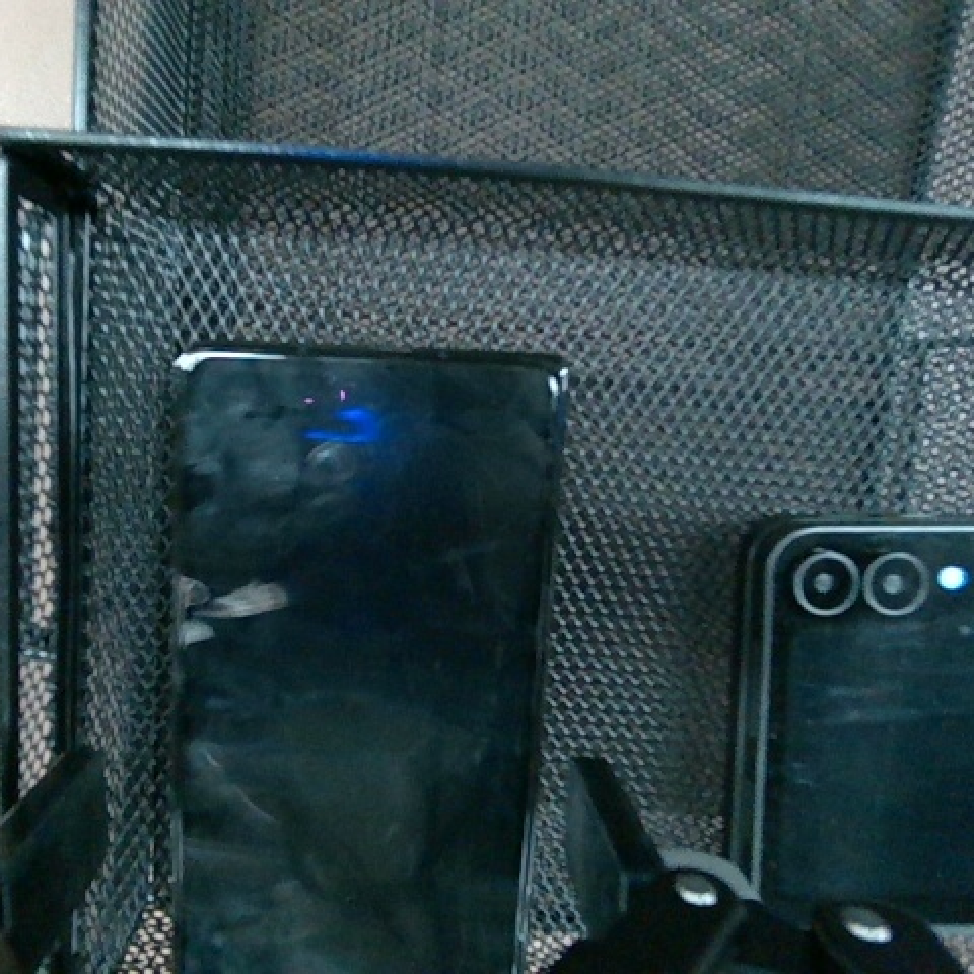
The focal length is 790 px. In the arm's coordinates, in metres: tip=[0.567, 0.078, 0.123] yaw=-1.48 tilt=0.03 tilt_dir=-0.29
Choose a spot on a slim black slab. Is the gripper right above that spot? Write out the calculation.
Slim black slab: at (360, 670)
Going straight down, the gripper lands at: (343, 775)
Gap right in the image ≈ 0.004 m
Gap up in the image ≈ 0.026 m
Image right, in the arm's axes = (cos(yaw), sin(yaw)) = (cos(-1.48), sin(-1.48)) = (0.091, -0.996)
Image up, in the arm's axes = (-sin(yaw), cos(yaw)) = (0.996, 0.091)
Move = gap right * image right + gap up * image up = 0.004 * (0.091, -0.996) + 0.026 * (0.996, 0.091) = (0.026, -0.002) m
Target = tip + move = (0.567, 0.078) + (0.026, -0.002) = (0.593, 0.076) m
Length of the move = sqrt(0.026^2 + (-0.002)^2) = 0.026 m
Lined up (within 0.02 m)? 0.026 >= 0.02, so no
